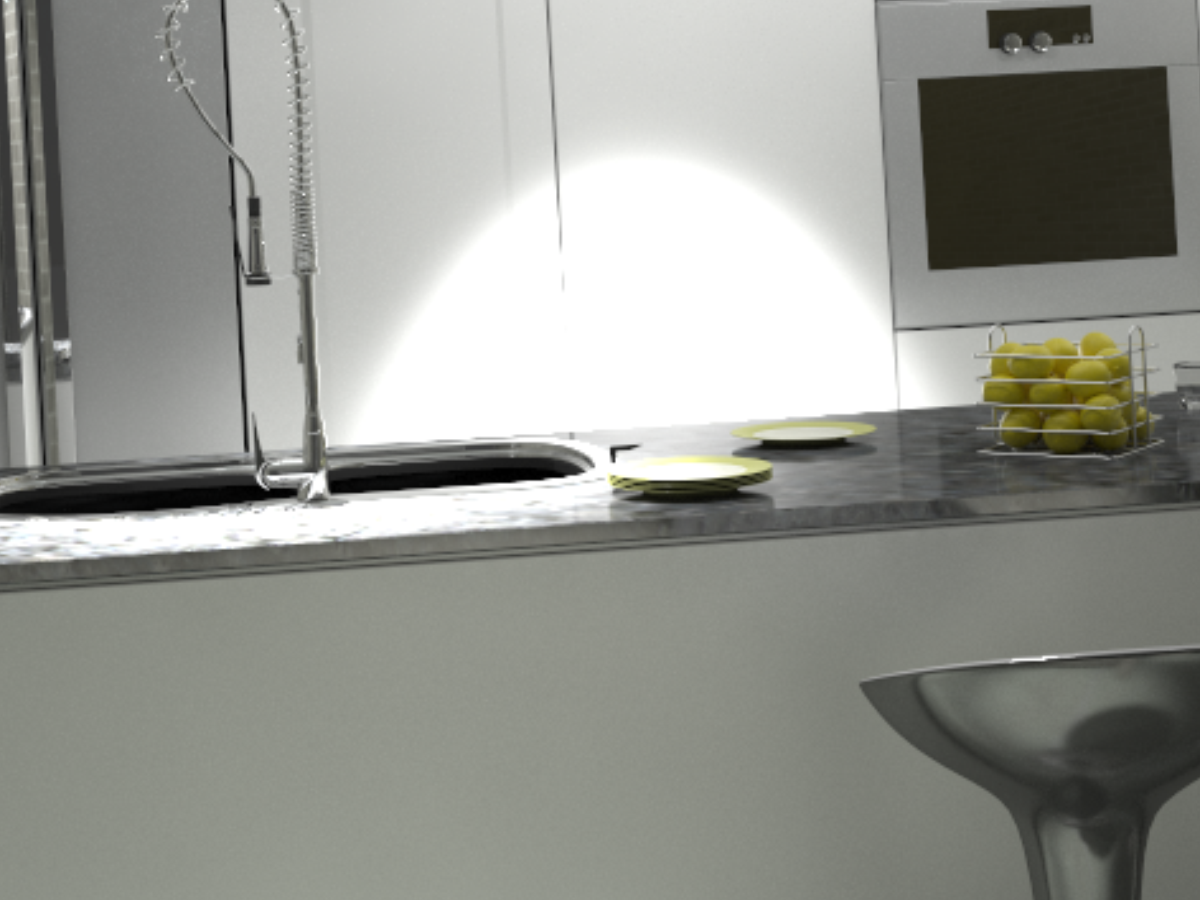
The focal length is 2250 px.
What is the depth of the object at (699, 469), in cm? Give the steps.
Endpoints: (610, 472), (771, 469)
Physical size: about 21.3 cm
Apparent size = sqrt((771 - 610)^2 + (472 - 469)^2) = 161 px
Depth = focal length * physical size / apparent size = 2250 * 21.3 / 161 = 297.7 cm
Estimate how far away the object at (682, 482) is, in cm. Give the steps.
Endpoints: (611, 483), (771, 475)
Physical size: about 21.2 cm
Apparent size = sqrt((771 - 611)^2 + (483 - 475)^2) = 160 px
Depth = focal length * physical size / apparent size = 2250 * 21.2 / 160 = 298.1 cm
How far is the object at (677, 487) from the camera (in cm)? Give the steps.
Endpoints: (611, 479), (760, 485)
Physical size: about 19.7 cm
Apparent size = sqrt((760 - 611)^2 + (485 - 479)^2) = 149 px
Depth = focal length * physical size / apparent size = 2250 * 19.7 / 149 = 297.5 cm
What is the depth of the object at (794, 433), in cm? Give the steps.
Endpoints: (736, 438), (875, 430)
Physical size: about 20.9 cm
Apparent size = sqrt((875 - 736)^2 + (438 - 430)^2) = 139 px
Depth = focal length * physical size / apparent size = 2250 * 20.9 / 139 = 338.3 cm
